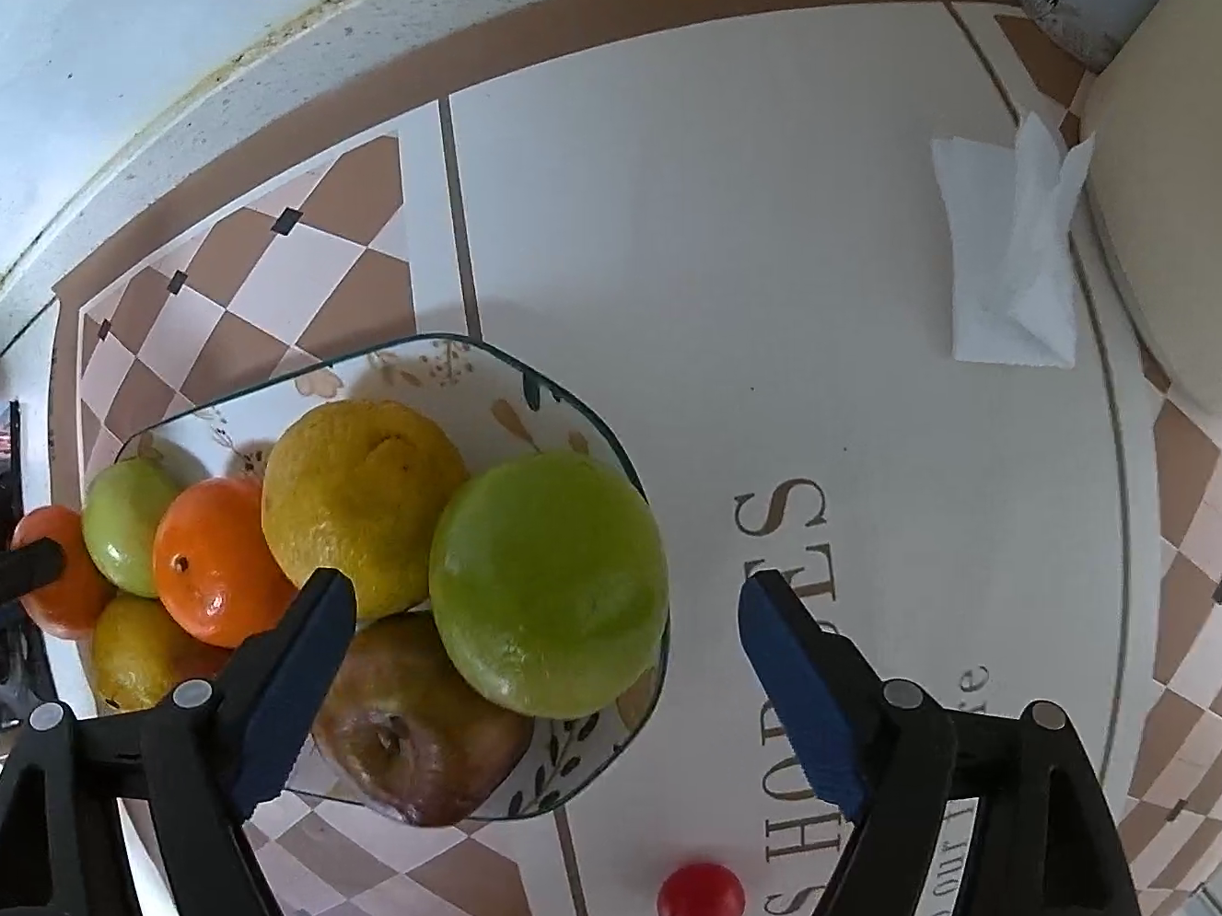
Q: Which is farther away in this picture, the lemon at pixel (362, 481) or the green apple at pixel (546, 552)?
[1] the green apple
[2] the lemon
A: 2
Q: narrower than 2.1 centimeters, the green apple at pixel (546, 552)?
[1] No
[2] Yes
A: 1
